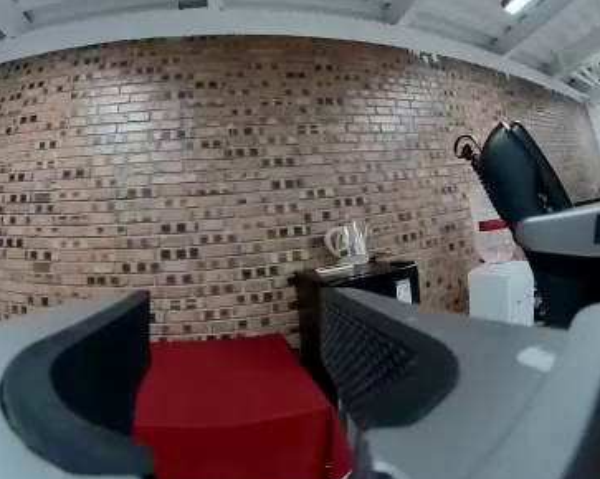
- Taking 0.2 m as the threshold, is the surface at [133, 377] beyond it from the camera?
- No.
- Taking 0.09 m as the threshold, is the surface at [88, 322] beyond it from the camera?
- No.
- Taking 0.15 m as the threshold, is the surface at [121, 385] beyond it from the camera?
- No.
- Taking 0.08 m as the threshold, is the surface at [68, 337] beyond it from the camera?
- No.
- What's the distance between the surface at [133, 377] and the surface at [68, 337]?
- 3.8 cm.
